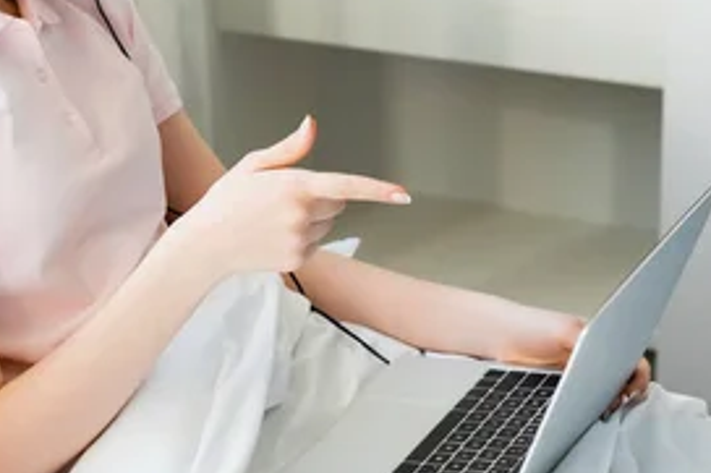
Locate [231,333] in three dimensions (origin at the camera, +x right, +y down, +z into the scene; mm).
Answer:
(-101, 79, 1731)

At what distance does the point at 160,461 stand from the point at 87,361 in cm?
9

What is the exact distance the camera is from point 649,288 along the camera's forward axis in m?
1.61

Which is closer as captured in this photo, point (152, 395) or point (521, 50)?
point (152, 395)

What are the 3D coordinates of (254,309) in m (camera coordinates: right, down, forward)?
(-0.08, 0.06, 1.76)

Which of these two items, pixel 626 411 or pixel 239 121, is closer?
pixel 626 411

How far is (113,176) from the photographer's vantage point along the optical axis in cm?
176

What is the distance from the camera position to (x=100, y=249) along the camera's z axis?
1751 millimetres

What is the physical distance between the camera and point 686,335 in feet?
8.31

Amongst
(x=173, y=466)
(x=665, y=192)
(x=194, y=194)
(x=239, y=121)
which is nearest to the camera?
(x=173, y=466)

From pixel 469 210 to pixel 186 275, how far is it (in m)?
1.54

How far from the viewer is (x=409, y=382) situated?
1.83 m

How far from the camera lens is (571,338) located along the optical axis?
6.23 ft

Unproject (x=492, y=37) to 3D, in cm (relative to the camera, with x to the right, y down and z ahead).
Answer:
(17, -25, 266)

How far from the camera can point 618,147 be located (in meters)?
3.02

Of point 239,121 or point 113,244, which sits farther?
point 239,121

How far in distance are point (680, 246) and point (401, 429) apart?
277mm

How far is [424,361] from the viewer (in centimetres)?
188

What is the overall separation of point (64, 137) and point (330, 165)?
1.41 m

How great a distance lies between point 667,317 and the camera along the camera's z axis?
255 centimetres

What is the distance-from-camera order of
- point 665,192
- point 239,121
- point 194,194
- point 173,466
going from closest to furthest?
point 173,466 → point 194,194 → point 665,192 → point 239,121

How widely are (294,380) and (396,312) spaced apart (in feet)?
0.57

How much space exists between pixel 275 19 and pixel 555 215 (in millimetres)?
554
